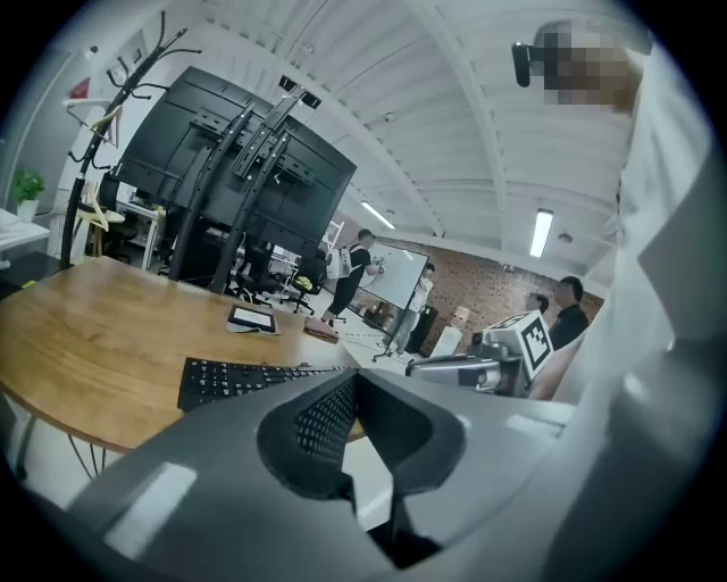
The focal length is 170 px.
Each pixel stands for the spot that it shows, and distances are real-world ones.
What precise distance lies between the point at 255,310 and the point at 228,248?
30.6cm

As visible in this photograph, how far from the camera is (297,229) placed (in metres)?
0.874

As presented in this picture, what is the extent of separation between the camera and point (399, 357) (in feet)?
9.209

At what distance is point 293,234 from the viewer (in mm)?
861

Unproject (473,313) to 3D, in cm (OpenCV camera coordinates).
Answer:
(223.4, 45.2, 295.2)

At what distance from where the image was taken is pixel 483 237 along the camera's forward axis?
10.135 feet

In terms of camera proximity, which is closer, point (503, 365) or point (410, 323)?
point (503, 365)

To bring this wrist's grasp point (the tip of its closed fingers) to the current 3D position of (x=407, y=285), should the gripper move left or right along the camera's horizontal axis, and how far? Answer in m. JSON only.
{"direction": "right", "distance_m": 0.712}

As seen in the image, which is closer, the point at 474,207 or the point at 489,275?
the point at 474,207

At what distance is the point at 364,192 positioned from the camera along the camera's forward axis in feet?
12.002

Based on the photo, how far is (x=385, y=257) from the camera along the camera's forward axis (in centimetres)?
284.9

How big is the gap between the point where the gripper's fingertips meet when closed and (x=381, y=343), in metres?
3.125

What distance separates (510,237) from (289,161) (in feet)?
11.497

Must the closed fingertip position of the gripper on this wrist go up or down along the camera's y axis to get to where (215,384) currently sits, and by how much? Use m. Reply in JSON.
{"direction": "down", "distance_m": 0.104}

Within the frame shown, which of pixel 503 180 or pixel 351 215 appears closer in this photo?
pixel 503 180

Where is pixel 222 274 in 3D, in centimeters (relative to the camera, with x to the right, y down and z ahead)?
(-59.1, -6.7, 62.6)

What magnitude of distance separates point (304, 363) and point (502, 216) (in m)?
3.115

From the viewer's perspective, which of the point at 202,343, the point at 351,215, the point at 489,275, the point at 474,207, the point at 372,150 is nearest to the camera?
the point at 202,343

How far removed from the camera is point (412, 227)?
4.281m

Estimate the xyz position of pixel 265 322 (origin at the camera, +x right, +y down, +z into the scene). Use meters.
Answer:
(-0.313, 0.109, 0.528)

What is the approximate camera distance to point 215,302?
1.604 ft

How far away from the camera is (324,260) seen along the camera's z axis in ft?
10.469

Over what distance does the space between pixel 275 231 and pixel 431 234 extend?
159.13 inches

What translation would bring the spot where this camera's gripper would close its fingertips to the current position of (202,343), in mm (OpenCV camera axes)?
(-365, 71, 192)

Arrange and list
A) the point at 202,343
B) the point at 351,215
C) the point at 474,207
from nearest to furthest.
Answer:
the point at 202,343
the point at 474,207
the point at 351,215

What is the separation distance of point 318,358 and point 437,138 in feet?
8.169

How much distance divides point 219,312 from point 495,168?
257.3cm
